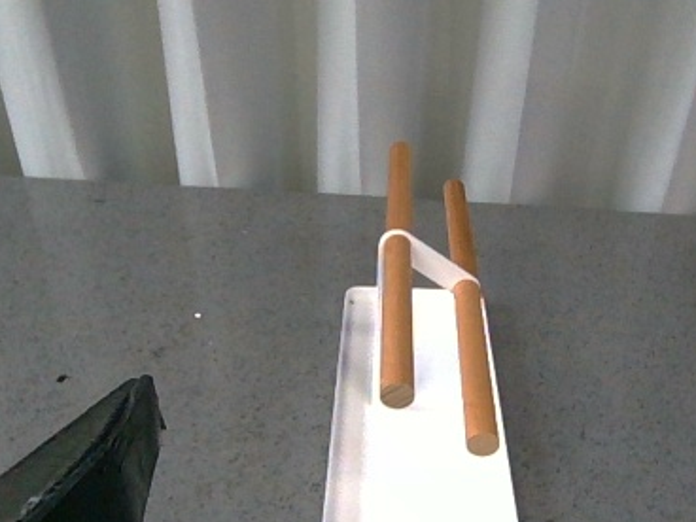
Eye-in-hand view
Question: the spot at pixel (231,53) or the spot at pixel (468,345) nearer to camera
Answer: The spot at pixel (468,345)

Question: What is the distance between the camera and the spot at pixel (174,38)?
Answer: 26.9 in

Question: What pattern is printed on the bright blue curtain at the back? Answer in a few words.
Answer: The curtain isn't blue; it's plain whitish-grey.

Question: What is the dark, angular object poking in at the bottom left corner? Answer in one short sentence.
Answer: It is probably a finger of the gripper.

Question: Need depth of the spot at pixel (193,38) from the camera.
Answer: 26.5 in

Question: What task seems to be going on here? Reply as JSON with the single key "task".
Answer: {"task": "placing rods on a rack or taking them off it"}

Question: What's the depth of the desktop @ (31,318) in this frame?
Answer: 22.9 in

